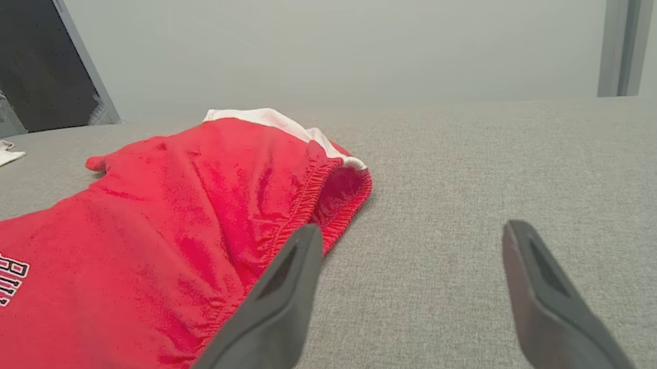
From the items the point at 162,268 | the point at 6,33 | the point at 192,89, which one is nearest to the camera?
the point at 162,268

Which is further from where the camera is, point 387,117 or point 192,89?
point 192,89

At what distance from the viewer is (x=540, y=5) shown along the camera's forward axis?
0.647 metres

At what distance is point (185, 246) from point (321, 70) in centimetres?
57.3

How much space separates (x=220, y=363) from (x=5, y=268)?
31.0 centimetres

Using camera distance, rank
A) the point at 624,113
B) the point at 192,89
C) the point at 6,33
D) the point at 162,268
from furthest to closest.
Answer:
the point at 6,33, the point at 192,89, the point at 624,113, the point at 162,268

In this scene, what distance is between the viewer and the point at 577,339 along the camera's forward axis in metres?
0.071

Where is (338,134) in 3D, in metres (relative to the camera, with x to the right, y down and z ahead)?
(0.010, -0.048, 0.440)

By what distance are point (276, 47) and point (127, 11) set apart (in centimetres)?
26.5

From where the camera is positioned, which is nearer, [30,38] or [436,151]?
[436,151]

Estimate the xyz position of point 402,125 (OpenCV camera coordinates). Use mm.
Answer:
(72, -58, 434)

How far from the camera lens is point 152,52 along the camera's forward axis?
0.877 metres

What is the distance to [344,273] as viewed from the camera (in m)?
0.263

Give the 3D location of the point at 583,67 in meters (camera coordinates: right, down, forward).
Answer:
(0.407, -0.191, 0.670)

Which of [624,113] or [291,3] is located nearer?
[624,113]

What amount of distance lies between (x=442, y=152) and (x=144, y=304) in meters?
0.237

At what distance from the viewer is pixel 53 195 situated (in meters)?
0.435

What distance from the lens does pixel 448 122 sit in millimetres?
415

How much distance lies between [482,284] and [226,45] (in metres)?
0.720

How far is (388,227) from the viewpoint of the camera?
289mm

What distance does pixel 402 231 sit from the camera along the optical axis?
0.924ft

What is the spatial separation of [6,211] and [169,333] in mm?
272

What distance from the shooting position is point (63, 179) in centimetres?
46.4
